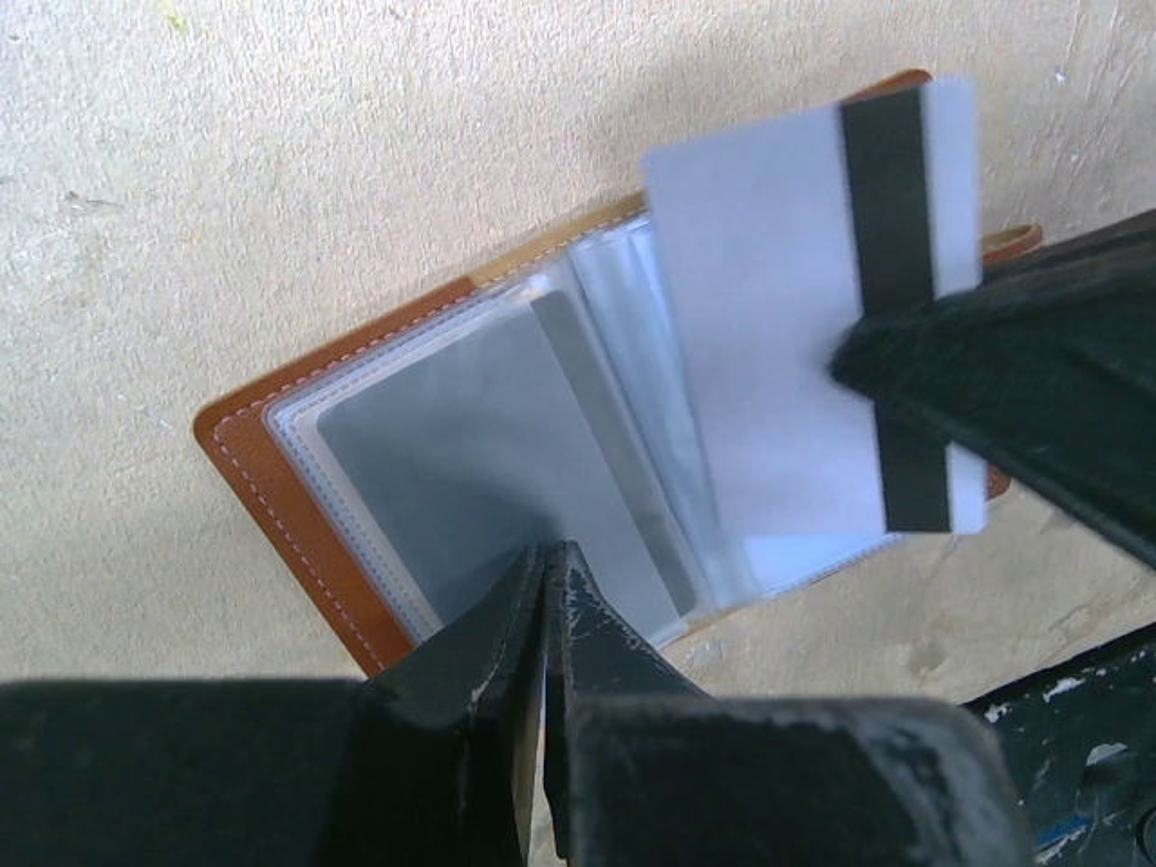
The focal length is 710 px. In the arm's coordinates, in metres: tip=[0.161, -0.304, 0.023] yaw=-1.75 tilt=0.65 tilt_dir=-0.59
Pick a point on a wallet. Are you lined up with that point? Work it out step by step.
Wallet: pixel (508, 414)
Going straight down, the gripper lands at: (535, 537)
Error right in the image: about -0.008 m
Error up in the image: about 0.031 m
Image right, in the arm's axes = (cos(yaw), sin(yaw)) = (cos(-1.75), sin(-1.75)) = (-0.178, -0.984)
Image up, in the arm's axes = (-sin(yaw), cos(yaw)) = (0.984, -0.178)
Move = error right * image right + error up * image up = -0.008 * (-0.178, -0.984) + 0.031 * (0.984, -0.178) = (0.032, 0.002) m
Target = tip + move = (0.161, -0.304) + (0.032, 0.002) = (0.193, -0.302) m
Distance to move = sqrt(0.032^2 + 0.002^2) = 0.032 m
Lined up (within 0.02 m)? 0.032 >= 0.02, so no
